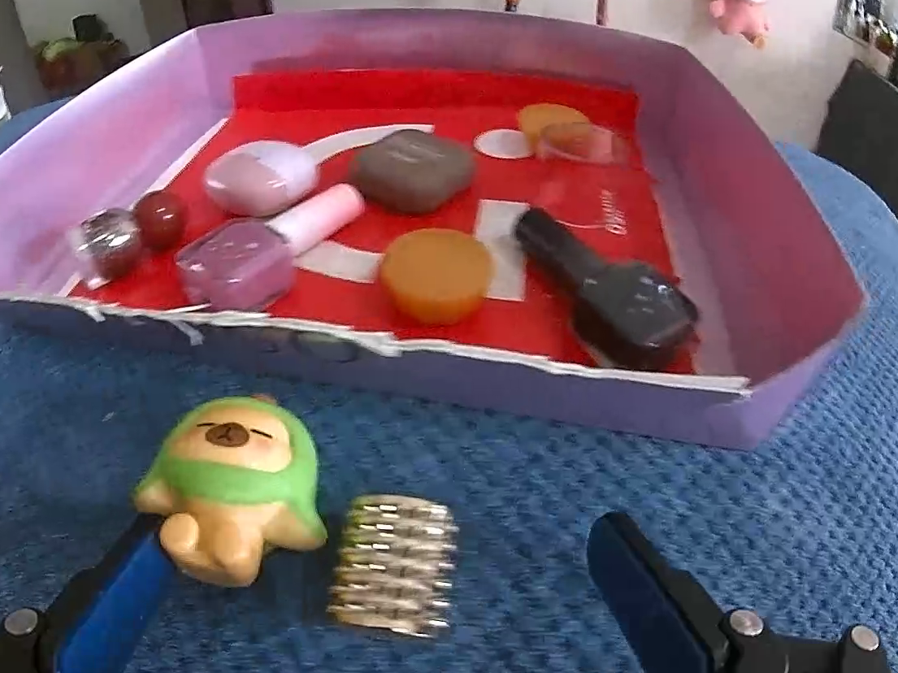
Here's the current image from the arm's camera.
In this image, the depth of the gold studded cylinder is roughly 0.101 meters.
The distance from the purple box @ (770, 281) to the gold studded cylinder @ (401, 541) is 0.141 meters.
To grasp the gold studded cylinder, the gripper must open about 0.025 meters.
